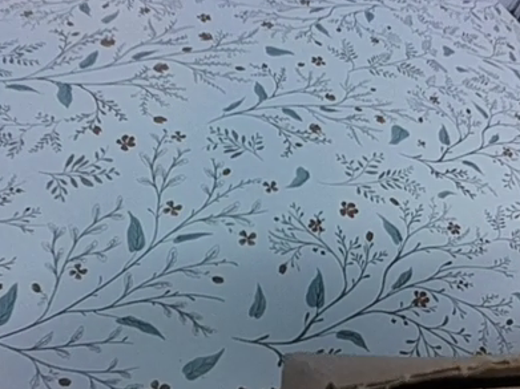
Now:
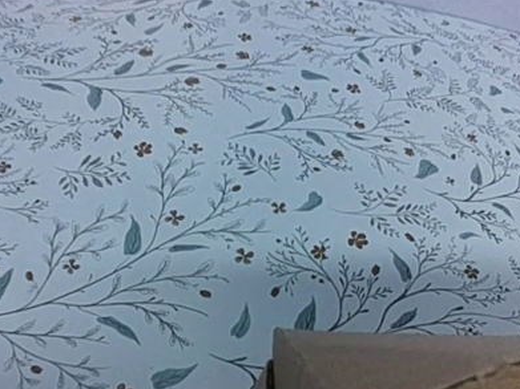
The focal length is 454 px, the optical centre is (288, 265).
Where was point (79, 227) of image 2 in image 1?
[77, 230]
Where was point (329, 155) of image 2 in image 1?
[307, 130]
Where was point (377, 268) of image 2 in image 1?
[370, 235]
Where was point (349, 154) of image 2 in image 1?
[325, 127]
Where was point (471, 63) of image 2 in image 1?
[422, 25]
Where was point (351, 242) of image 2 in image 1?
[343, 212]
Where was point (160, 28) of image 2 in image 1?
[117, 15]
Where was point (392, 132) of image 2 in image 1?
[362, 101]
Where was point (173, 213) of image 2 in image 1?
[170, 203]
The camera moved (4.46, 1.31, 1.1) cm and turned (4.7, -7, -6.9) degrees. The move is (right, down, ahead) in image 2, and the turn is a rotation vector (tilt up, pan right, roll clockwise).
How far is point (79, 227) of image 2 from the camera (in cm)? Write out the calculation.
Same point in image 1: (77, 230)
Lens distortion: too large to triangulate
Estimated depth: about 32.1 cm
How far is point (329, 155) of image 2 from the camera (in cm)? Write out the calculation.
Same point in image 1: (307, 130)
Lens distortion: small
With the camera's turn undone = (307, 130) rotated by (-4.7, 7, 6.9) degrees = (376, 174)
Disparity in x = 376 - 329 = 47 px
Pixels from centre = 376 - 288 = 88 px
Depth = (focal length * move right - pixels from centre * move ahead) / disparity = (454 * 4.46 - 88 * 1.1) / 47 = (2024.84 - 96.8) / 47 = 1928.04 / 47 = 41.0 cm
